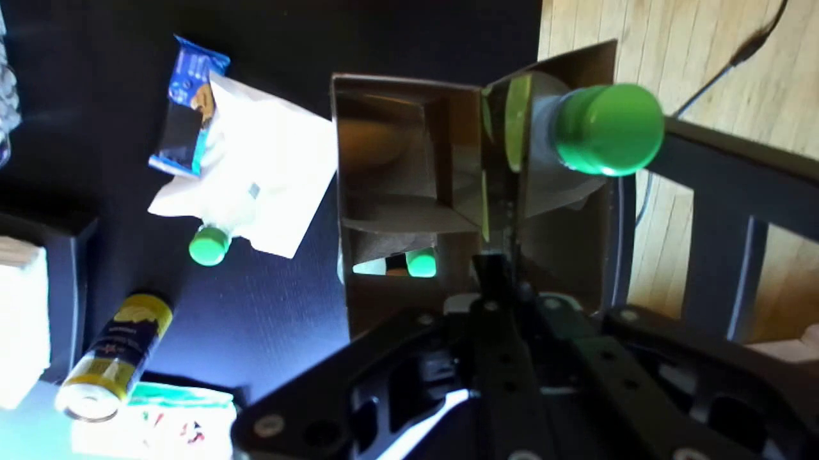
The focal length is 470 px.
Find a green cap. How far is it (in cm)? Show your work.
Pixel: (208, 246)
Opposite edges: (199, 263), (218, 229)
Size in pixels = √((218 − 199)² + (263 − 229)²) = 39 px
Physical size ≈ 2.9 cm
Depth = focal length × physical size ÷ size in pixels = 470 × 2.9 ÷ 39 = 34.9 cm
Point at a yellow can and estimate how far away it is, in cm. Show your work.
Pixel: (103, 377)
Opposite edges: (92, 343), (141, 375)
Size in pixels = √((141 − 92)² + (375 − 343)²) = 59 px
Physical size ≈ 5.5 cm
Depth = focal length × physical size ÷ size in pixels = 470 × 5.5 ÷ 59 = 43.8 cm
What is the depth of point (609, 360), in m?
0.10
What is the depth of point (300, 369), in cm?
64.3
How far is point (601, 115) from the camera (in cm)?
11.4
